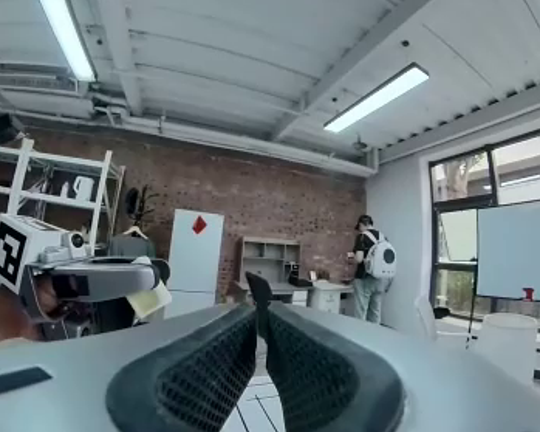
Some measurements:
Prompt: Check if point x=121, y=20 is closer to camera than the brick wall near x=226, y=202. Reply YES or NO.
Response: YES

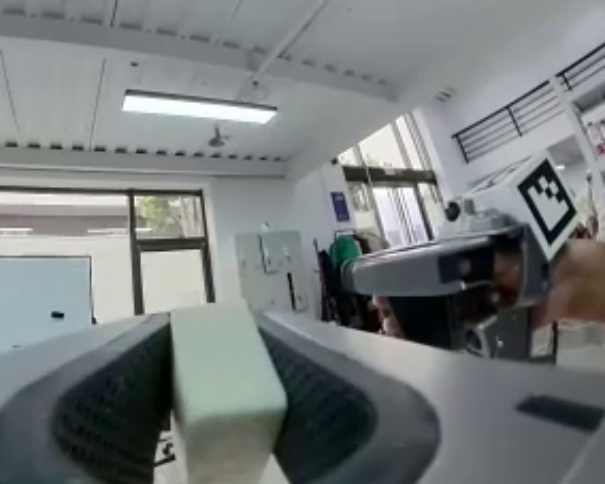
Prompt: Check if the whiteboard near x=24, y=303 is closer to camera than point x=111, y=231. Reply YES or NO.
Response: YES

